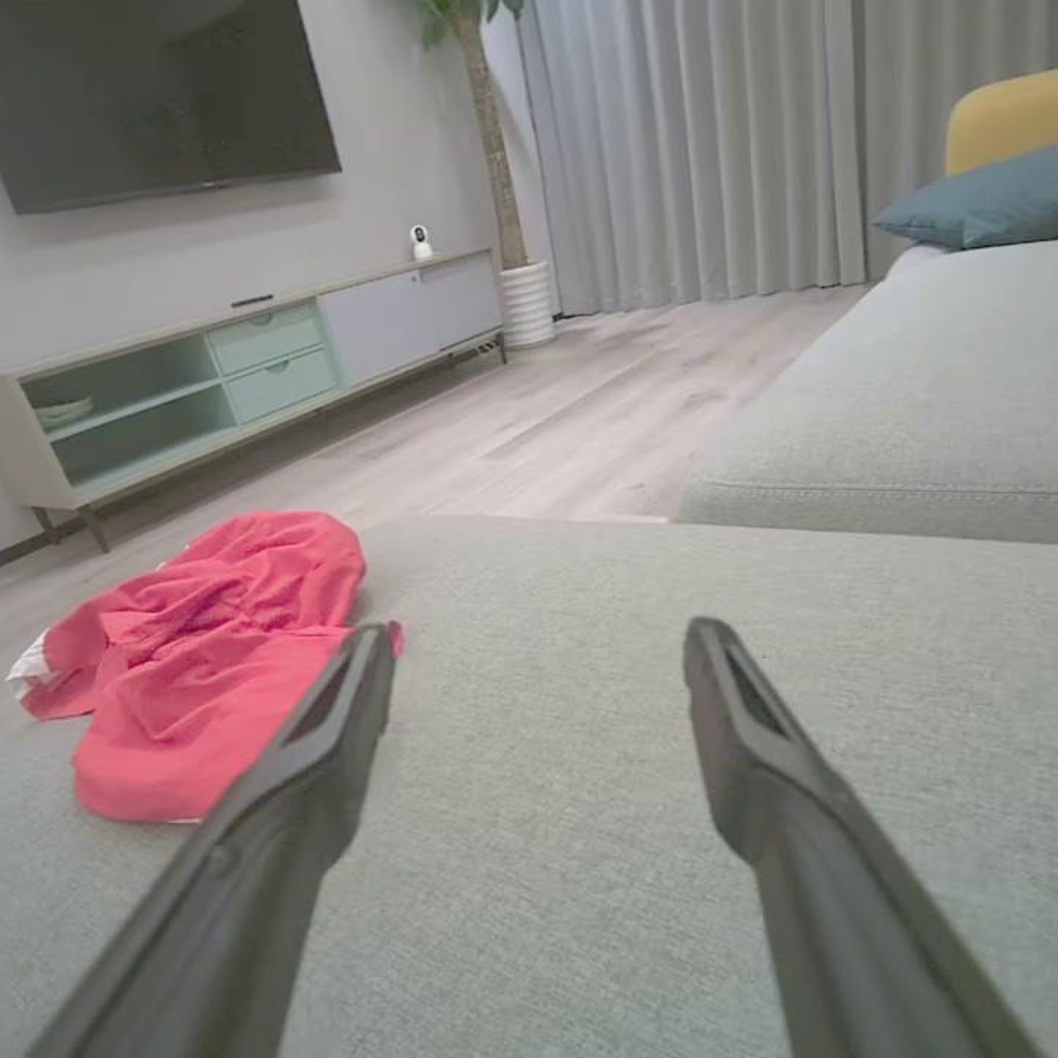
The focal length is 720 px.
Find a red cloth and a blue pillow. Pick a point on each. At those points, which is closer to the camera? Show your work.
Red cloth: at (197, 648), depth ≈ 37.0 cm
Blue pillow: at (1039, 196), depth ≈ 128.7 cm
Comparison: 37.0 < 128.7
Answer: red cloth
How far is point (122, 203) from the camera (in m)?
2.178
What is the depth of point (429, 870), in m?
0.249
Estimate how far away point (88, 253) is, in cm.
211.2
